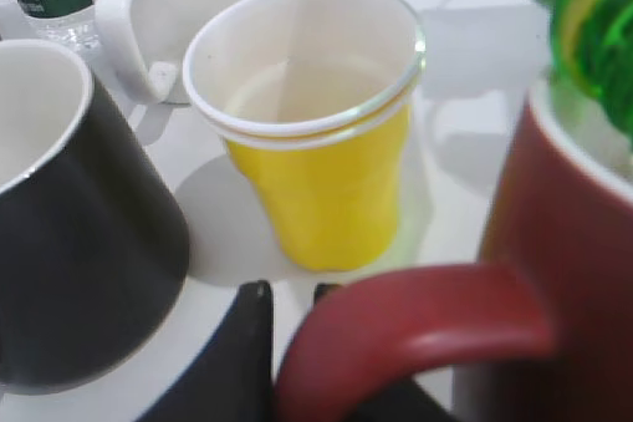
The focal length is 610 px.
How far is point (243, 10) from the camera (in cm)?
20.7
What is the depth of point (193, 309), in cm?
22.3
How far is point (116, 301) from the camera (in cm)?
19.9
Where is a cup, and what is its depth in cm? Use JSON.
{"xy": [304, 72], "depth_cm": 22.1}
